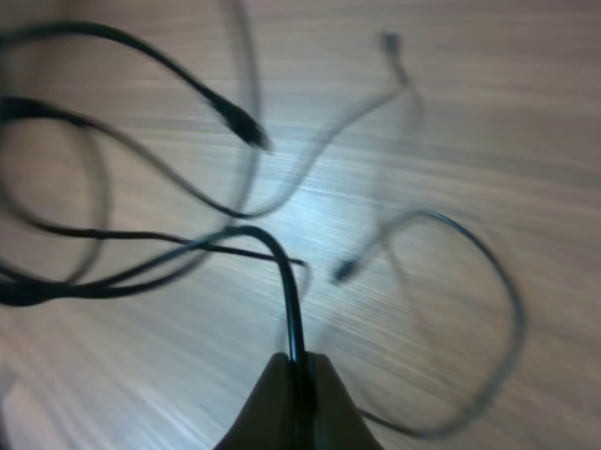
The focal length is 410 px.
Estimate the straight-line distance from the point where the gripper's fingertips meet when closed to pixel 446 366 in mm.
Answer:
223

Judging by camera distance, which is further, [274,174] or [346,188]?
[274,174]

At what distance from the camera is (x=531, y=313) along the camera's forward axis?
0.266 m

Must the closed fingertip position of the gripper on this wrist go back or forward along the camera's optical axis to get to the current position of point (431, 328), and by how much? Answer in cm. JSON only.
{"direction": "forward", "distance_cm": 19.9}

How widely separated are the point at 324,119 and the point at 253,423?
0.354m

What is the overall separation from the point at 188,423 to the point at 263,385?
350mm

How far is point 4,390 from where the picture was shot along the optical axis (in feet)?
1.722

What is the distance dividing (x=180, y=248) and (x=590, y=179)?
0.368 meters

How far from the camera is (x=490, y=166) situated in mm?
303

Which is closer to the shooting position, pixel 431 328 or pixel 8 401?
pixel 431 328

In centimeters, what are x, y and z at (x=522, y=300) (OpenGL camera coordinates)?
(14.9, -5.1, -27.0)

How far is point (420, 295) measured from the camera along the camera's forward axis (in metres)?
0.304

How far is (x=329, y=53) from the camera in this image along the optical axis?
1.339 ft

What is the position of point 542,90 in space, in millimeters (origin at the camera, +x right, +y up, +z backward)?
(180, 100, -299)

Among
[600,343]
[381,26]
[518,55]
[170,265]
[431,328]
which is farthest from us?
[170,265]

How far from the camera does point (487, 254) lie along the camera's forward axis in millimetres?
288

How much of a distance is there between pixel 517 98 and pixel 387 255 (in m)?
0.156

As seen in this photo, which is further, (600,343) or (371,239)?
(371,239)

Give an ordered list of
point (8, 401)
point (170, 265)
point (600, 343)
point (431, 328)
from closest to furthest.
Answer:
point (600, 343)
point (431, 328)
point (170, 265)
point (8, 401)

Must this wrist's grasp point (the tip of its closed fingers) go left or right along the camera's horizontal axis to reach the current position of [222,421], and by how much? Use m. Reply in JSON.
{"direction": "left", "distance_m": 0.069}

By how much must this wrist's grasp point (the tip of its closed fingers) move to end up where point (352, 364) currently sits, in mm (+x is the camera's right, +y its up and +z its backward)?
(40, -74, -220)

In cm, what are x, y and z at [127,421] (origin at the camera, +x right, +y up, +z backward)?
(-17.6, -20.1, -41.1)

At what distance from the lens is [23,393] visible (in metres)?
0.505

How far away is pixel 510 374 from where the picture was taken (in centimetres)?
26.3

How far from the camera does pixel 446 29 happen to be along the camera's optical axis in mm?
351

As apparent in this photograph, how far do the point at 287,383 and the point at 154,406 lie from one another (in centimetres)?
38.1

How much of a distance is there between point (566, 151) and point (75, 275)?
539 mm
